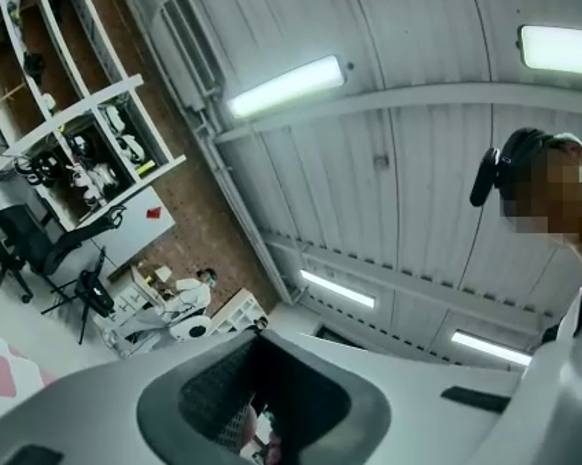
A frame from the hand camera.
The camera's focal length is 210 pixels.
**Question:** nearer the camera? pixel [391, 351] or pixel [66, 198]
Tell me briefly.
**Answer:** Pixel [66, 198] is closer to the camera.

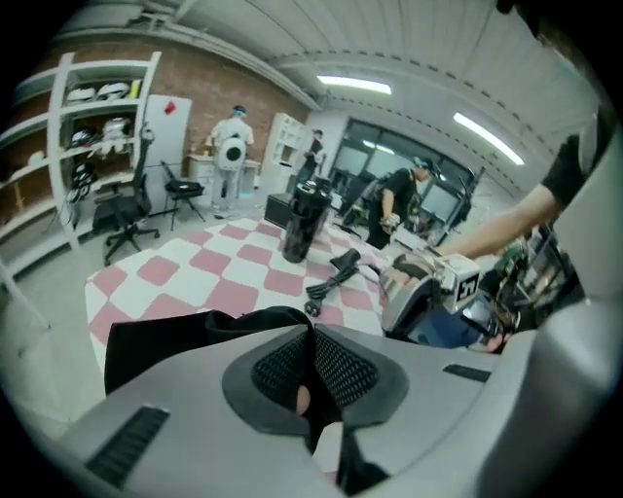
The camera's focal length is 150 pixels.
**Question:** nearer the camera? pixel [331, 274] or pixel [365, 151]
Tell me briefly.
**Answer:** Pixel [331, 274] is closer to the camera.

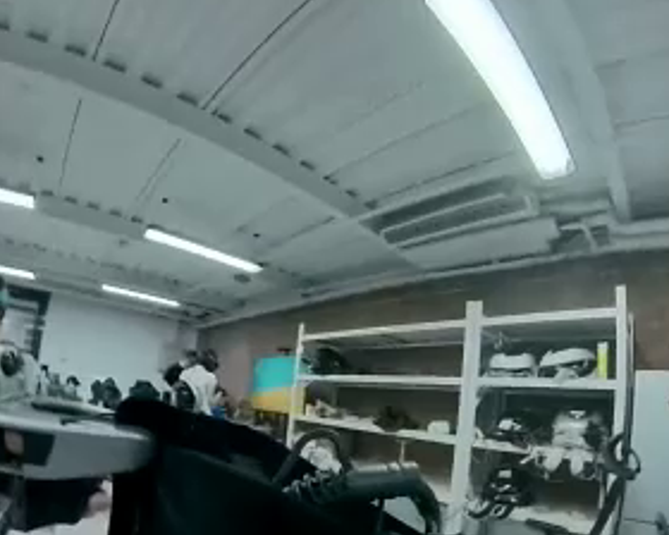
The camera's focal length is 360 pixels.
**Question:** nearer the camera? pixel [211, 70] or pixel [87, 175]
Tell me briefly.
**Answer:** Pixel [211, 70] is closer to the camera.

